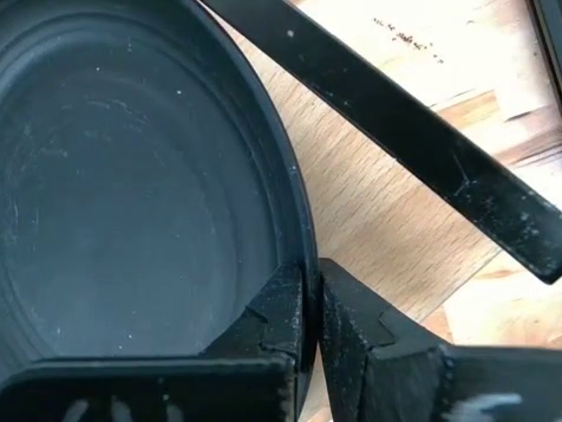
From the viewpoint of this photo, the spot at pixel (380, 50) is two hundred forty-one millimetres away.
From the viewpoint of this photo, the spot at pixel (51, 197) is one hundred fifty-one millimetres away.
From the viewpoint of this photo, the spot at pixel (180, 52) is one hundred twenty millimetres away.
